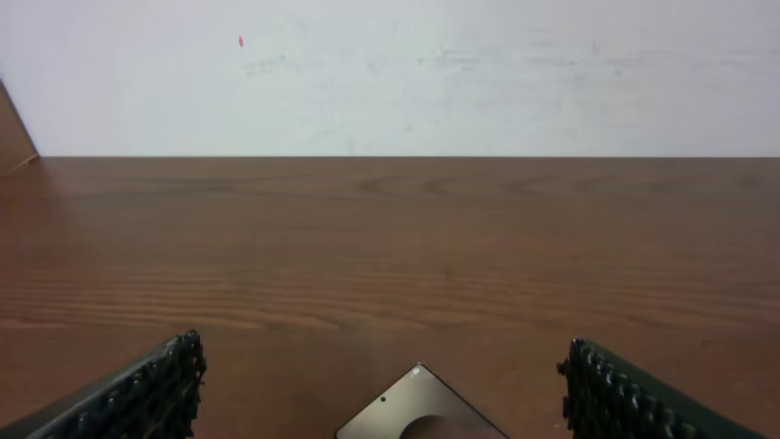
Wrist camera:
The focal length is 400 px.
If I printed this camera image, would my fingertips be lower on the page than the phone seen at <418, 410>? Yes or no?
No.
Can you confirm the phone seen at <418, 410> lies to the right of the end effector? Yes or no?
yes
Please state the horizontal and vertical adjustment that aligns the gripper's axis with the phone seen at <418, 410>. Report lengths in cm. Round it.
It's 2 cm right and 15 cm down in the gripper's frame.
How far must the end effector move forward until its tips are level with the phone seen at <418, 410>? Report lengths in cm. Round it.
10 cm in the pointing direction.
